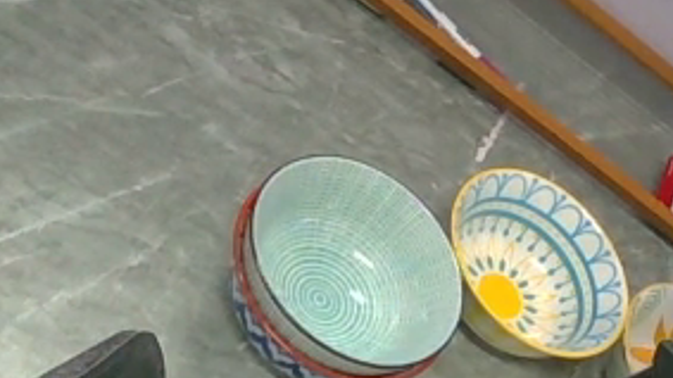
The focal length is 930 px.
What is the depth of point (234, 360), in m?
0.452
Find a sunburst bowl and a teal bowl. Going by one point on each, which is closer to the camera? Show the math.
Sunburst bowl: pixel (543, 272), depth ≈ 57.6 cm
Teal bowl: pixel (357, 267), depth ≈ 46.4 cm
Comparison: 46.4 < 57.6
Closer: teal bowl
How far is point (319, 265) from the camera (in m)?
0.459
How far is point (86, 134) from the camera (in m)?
0.474
